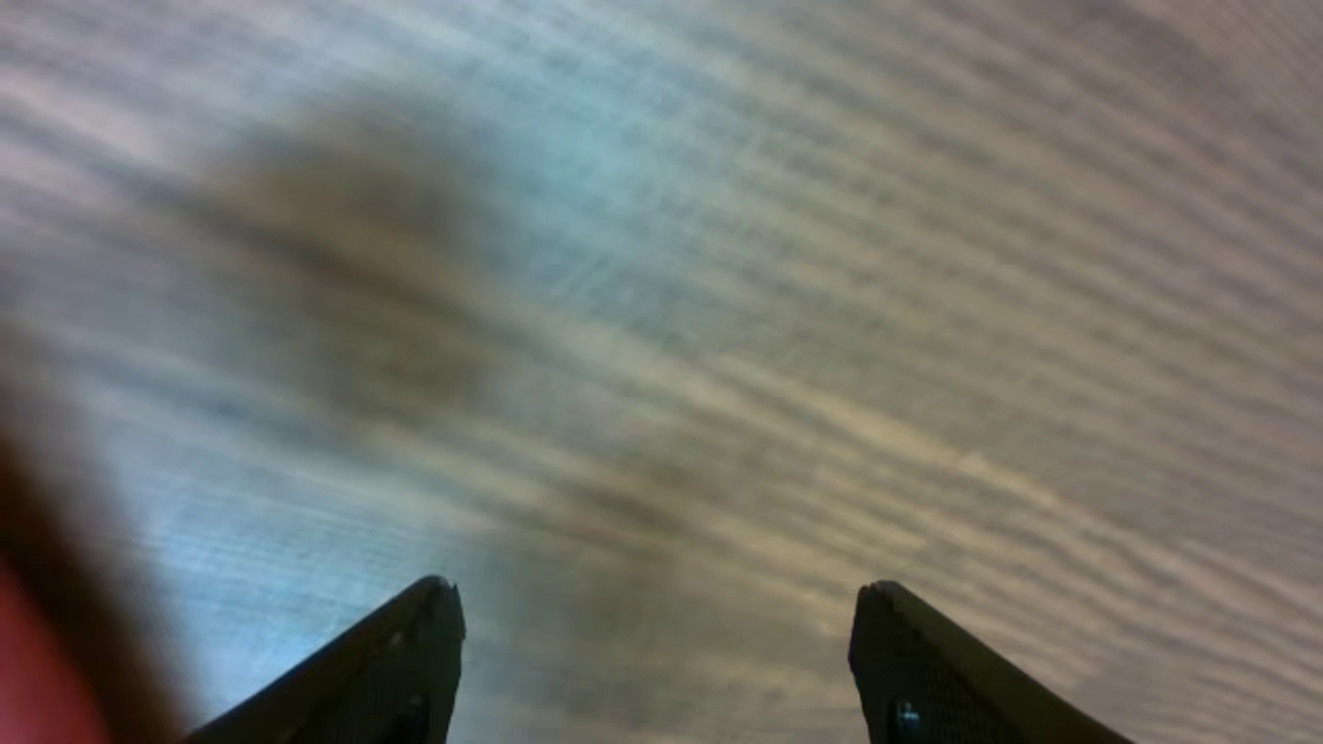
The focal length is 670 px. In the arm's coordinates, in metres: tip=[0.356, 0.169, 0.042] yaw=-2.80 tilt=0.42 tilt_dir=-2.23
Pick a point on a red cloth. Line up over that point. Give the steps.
Red cloth: pixel (48, 711)
Going straight down, the gripper lands at: (573, 491)
Gap right in the picture ≈ -0.090 m
Gap up in the picture ≈ -0.025 m
Picture right, in the arm's axes = (cos(yaw), sin(yaw)) = (cos(-2.80), sin(-2.80)) = (-0.942, -0.335)
Picture up, in the arm's axes = (-sin(yaw), cos(yaw)) = (0.335, -0.942)
Move = gap right × picture right + gap up × picture up = -0.090 × (-0.942, -0.335) + (-0.025) × (0.335, -0.942) = (0.076, 0.054) m
New position = tip + move = (0.356, 0.169) + (0.076, 0.054) = (0.432, 0.223) m
Distance to move = √(0.076² + 0.054²) = 0.093 m
Lined up to begin with (within 0.02 m)? 0.093 ≥ 0.02, so no
